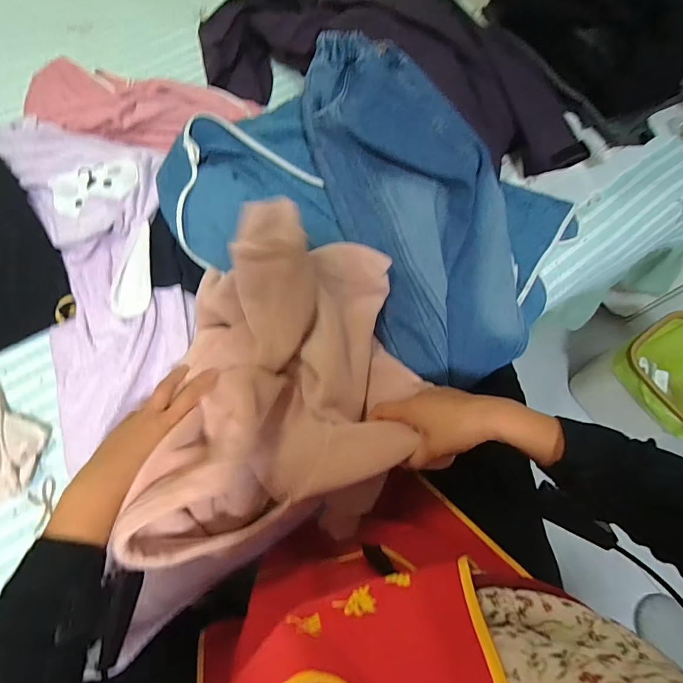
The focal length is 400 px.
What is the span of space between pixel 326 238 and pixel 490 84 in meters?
0.366

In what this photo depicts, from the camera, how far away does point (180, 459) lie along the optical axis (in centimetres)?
41.8

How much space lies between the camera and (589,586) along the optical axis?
529 mm

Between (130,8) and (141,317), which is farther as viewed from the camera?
(130,8)

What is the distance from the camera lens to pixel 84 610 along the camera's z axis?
335mm

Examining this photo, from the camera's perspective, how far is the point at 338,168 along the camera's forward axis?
0.613 metres

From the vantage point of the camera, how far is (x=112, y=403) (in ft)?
1.779

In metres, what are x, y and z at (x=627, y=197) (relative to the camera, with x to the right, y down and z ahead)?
(0.561, -0.284, 0.769)

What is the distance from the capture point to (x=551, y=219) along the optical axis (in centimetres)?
69.5

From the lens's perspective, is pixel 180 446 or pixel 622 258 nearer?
pixel 180 446

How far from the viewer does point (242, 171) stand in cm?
65.0

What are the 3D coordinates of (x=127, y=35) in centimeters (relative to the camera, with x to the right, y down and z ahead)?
(-49.1, -70.4, 85.6)

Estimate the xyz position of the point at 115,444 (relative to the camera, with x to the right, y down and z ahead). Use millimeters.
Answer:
(-227, 101, 412)

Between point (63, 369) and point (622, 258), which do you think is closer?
point (63, 369)

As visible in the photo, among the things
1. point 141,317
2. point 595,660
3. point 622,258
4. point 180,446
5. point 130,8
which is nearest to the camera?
point 595,660

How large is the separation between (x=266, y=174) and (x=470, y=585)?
597mm

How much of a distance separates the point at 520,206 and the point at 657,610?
56.7 cm

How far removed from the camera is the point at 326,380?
0.500 m

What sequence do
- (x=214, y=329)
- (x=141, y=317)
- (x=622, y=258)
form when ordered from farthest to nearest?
(x=622, y=258), (x=141, y=317), (x=214, y=329)

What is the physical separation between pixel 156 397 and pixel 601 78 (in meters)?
0.852

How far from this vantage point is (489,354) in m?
0.584

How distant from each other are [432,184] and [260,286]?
1.021 ft

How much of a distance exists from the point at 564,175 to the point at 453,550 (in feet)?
2.179
